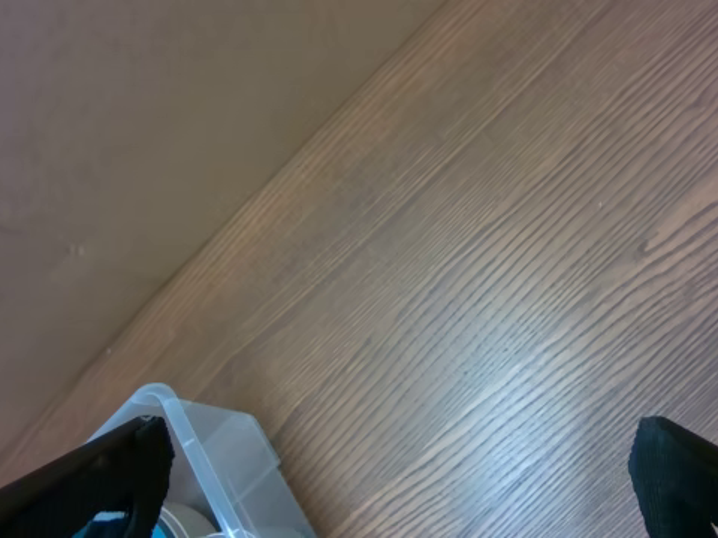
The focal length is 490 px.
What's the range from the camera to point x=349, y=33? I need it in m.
Approx. 0.548 m

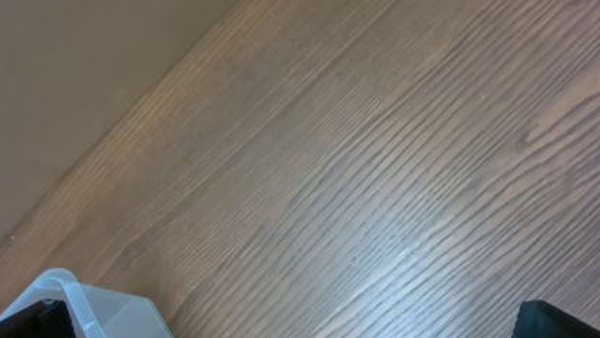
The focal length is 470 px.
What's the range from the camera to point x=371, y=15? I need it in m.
Approx. 0.530 m

